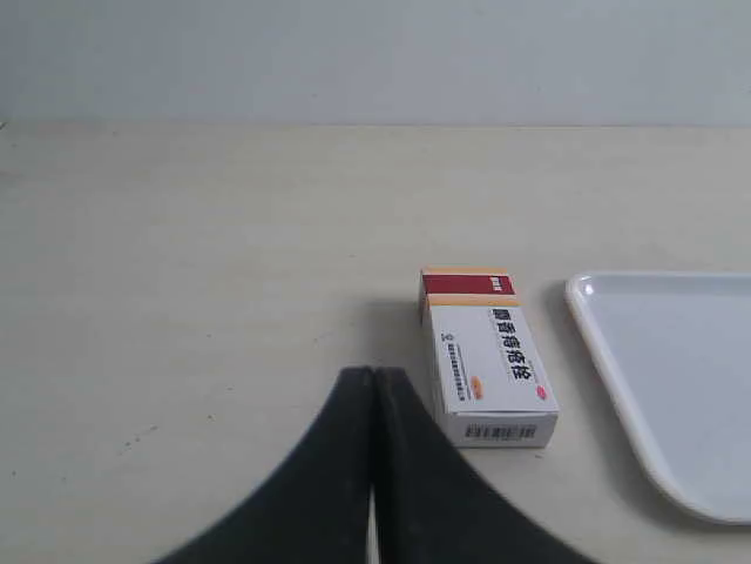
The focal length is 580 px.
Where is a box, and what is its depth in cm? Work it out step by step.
Location: (488, 358)
Opposite edges: (432, 366), (536, 350)
Span in the image = sqrt((536 - 432)^2 + (366 - 350)^2) = 105 px
Real span ≈ 6.1 cm
Distance from the camera = focal length * real span / span in the image = 580 * 6.1 / 105 = 33.7 cm
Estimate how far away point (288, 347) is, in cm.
37.7
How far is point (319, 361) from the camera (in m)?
0.367
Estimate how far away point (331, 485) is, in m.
0.074
